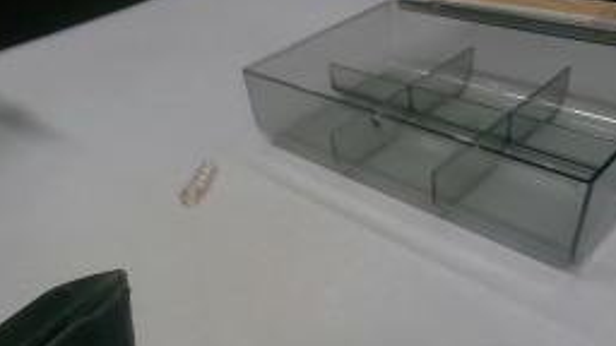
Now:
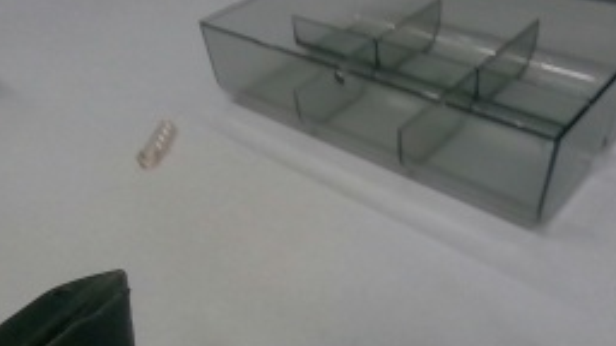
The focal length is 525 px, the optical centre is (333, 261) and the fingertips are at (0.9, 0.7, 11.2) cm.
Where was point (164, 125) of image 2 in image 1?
[205, 164]
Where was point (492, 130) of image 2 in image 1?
[524, 173]
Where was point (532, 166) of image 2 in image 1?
[565, 208]
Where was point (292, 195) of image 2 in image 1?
[326, 233]
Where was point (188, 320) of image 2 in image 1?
out of view
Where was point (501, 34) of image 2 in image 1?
[532, 81]
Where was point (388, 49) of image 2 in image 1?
[422, 94]
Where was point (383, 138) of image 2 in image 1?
[417, 179]
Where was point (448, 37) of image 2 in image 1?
[480, 83]
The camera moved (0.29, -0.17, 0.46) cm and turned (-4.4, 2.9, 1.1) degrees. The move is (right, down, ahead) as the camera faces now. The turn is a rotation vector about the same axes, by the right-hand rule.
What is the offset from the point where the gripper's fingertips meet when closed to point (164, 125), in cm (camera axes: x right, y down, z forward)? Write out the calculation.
In image 1: (205, 164)
Lens distortion: small
With the camera's turn undone = (205, 164) rotated by (4.4, -2.9, -1.1) degrees = (172, 123)
Disparity in x = 172 − 164 = 8 px, too small to triangulate
Depth ≈ 27.8 cm
Right of the camera = (x − centre x) × depth ÷ focal length = (164 − 333) × 27.8 ÷ 525 = -8.9 cm
Down from the camera = (y − centre y) × depth ÷ focal length = (125 − 261) × 27.8 ÷ 525 = -7.2 cm
Offset = (right, down, depth) − fingertips = (-8.9, -7.2, 27.8) − (0.9, 0.7, 11.2) = (-9.8, -7.9, 16.6) cm
Would closing now pinch that exact spot? no
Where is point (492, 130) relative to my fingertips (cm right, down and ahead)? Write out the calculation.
In image 1: (524, 173)
Lens distortion: small
With the camera's turn undone = (524, 173) rotated by (4.4, -2.9, -1.1) degrees = (495, 129)
Disparity in x = 495 − 492 = 3 px, too small to triangulate
Depth ≈ 17.9 cm
Right of the camera = (x − centre x) × depth ÷ focal length = (492 − 333) × 17.9 ÷ 525 = 5.4 cm
Down from the camera = (y − centre y) × depth ÷ focal length = (130 − 261) × 17.9 ÷ 525 = -4.5 cm
Offset = (right, down, depth) − fingertips = (5.4, -4.5, 17.9) − (0.9, 0.7, 11.2) = (4.5, -5.2, 6.7) cm
Would closing now pinch that exact spot? no
